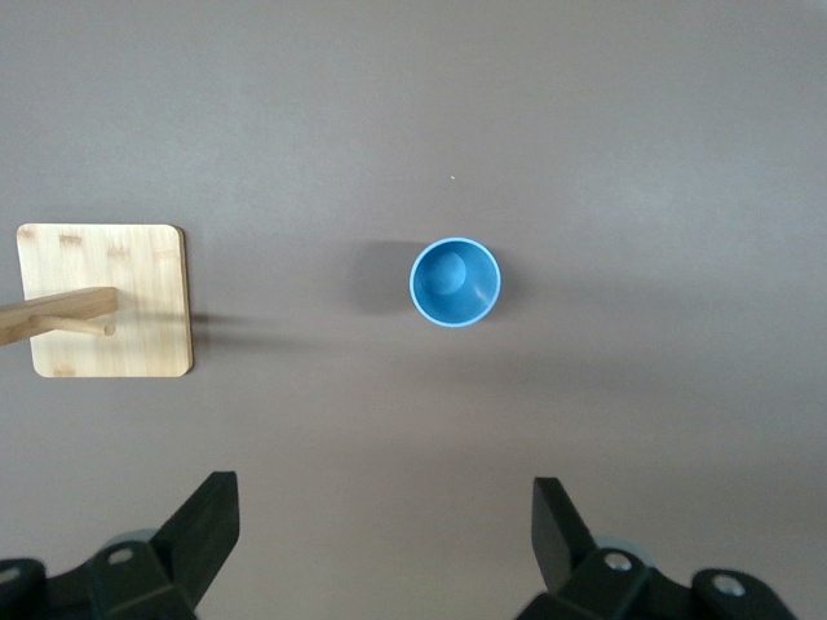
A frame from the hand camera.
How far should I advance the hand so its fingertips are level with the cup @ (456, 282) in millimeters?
381
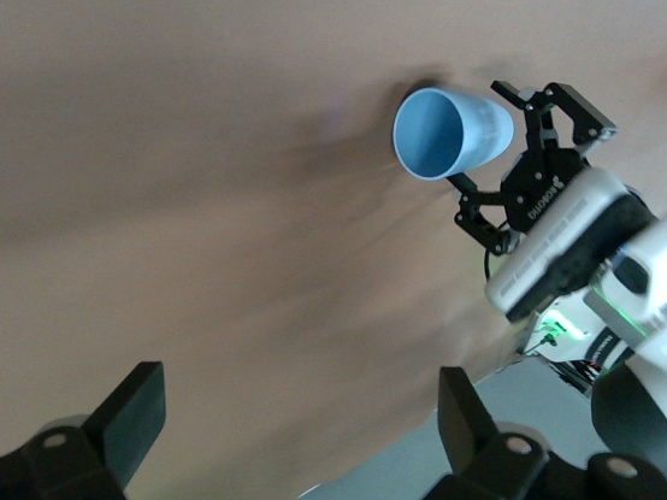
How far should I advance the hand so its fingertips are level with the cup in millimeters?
298
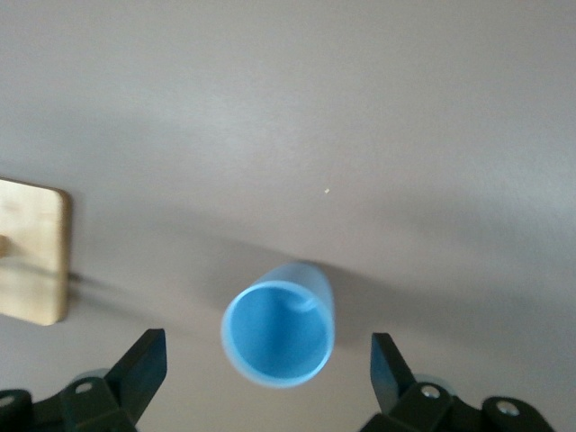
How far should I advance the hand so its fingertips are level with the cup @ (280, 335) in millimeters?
141
